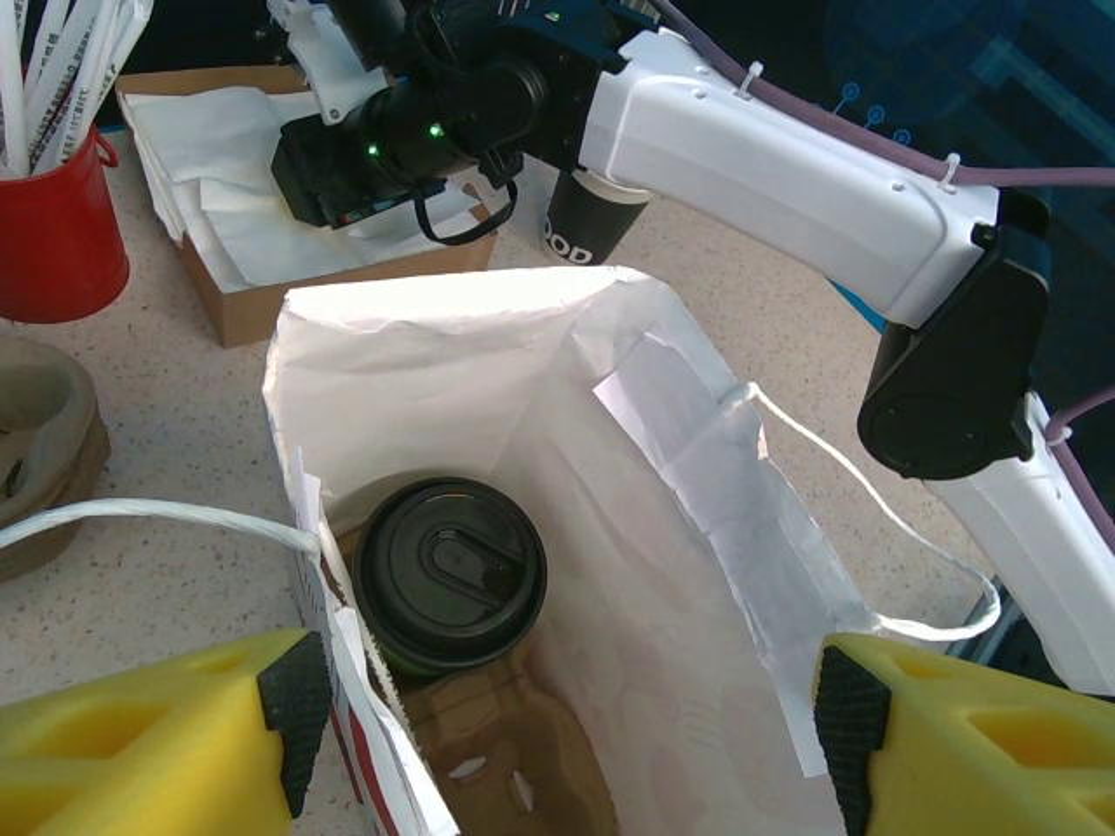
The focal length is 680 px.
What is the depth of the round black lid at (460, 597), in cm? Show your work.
Actual span ≈ 8.6 cm
Opposite edges: (405, 485), (491, 658)
Apparent span = √((491 - 405)² + (658 - 485)²) = 193 px
Depth = focal length · actual span / apparent span = 680 · 8.6 / 193 = 30.3 cm
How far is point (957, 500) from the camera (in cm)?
35.2
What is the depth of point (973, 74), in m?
0.622
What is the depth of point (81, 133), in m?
0.364
